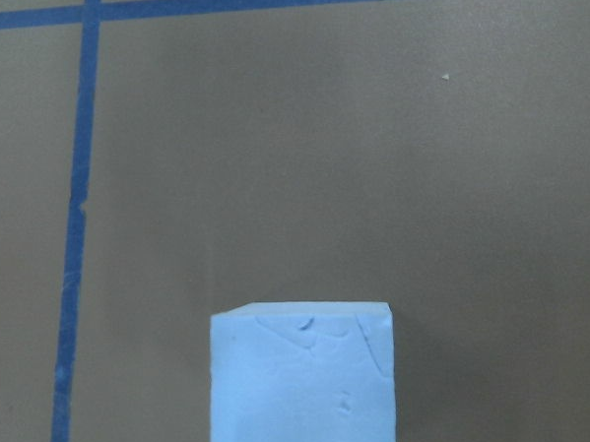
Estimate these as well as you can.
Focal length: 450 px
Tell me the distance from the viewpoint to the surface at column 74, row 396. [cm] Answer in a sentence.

Seen from the camera, the surface at column 74, row 396 lies at a depth of 21.3 cm.

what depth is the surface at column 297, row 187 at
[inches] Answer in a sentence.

In camera coordinates, the surface at column 297, row 187 has a depth of 8.1 in.

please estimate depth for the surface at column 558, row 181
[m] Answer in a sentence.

The surface at column 558, row 181 sits 0.188 m from the camera.

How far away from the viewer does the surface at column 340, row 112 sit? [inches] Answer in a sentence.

Along the camera's viewing axis, the surface at column 340, row 112 is 8.1 in out.

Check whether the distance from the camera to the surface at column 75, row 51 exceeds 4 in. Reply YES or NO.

YES

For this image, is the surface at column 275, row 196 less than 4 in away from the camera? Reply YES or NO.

NO

